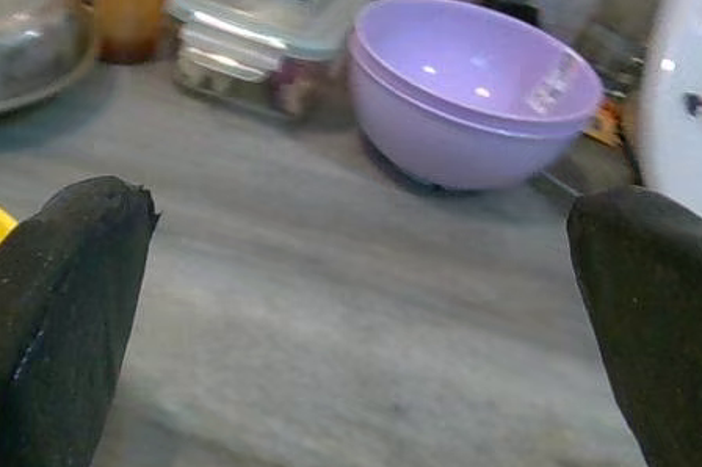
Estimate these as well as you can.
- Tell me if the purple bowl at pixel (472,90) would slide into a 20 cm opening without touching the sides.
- yes
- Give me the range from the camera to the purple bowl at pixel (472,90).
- 412 mm
